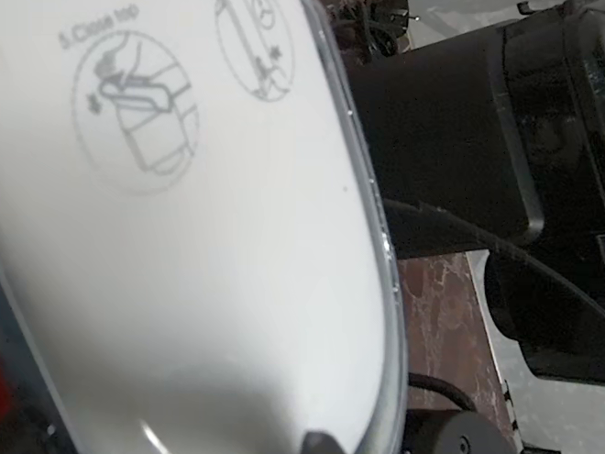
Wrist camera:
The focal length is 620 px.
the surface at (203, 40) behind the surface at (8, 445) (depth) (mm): 23
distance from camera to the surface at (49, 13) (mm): 77
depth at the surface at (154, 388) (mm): 87
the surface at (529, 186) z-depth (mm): 350
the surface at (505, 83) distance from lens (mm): 345
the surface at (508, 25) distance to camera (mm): 359
